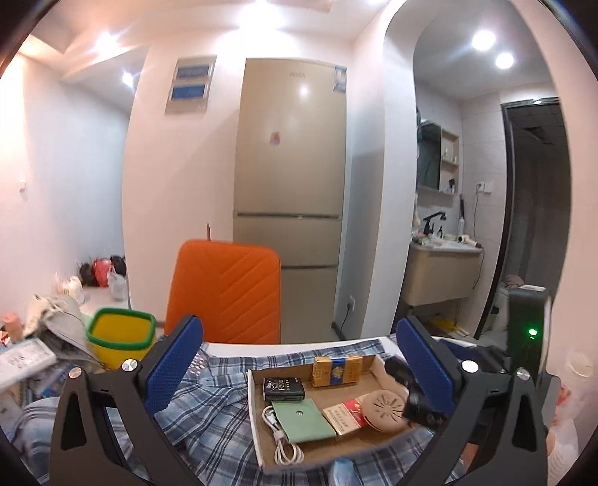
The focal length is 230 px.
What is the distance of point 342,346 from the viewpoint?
0.481m

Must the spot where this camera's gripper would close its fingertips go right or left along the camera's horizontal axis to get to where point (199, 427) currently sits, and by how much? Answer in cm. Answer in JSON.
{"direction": "left", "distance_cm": 13.2}

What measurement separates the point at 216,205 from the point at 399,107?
132.1 cm

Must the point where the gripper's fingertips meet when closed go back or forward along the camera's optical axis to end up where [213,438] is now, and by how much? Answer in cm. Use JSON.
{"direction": "forward", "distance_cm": 9.4}

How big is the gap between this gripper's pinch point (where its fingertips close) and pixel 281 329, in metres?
1.111

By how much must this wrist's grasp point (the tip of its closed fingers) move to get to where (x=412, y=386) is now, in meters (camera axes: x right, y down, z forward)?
(0.094, 0.077, 0.016)

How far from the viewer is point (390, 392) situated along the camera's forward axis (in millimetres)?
293

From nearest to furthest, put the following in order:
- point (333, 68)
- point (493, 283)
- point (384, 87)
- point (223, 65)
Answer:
point (333, 68)
point (384, 87)
point (223, 65)
point (493, 283)

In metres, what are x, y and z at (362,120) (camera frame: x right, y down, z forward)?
(0.436, -0.874, 1.342)

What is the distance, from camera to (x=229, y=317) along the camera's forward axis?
0.634m

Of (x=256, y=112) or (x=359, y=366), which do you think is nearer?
(x=359, y=366)

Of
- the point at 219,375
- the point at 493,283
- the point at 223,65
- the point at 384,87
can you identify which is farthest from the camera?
the point at 493,283

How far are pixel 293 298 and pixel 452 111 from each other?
2.264m

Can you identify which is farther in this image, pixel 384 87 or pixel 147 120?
pixel 147 120

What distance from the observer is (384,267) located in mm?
1276

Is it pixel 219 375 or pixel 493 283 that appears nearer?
pixel 219 375

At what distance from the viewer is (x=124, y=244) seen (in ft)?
4.481

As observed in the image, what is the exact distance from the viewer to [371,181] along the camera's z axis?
128.6 centimetres

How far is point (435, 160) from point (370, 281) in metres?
1.220

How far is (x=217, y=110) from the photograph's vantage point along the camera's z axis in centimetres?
128.4

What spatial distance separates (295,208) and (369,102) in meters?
0.927

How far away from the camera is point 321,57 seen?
4.245ft

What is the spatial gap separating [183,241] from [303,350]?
4.290 feet

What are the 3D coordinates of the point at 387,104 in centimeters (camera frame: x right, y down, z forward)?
(51.5, -83.9, 105.8)

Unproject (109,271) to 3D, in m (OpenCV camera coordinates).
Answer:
(-2.049, 0.239, 1.867)

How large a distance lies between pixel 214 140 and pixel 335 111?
32.65 inches

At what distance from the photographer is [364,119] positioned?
1.321 meters
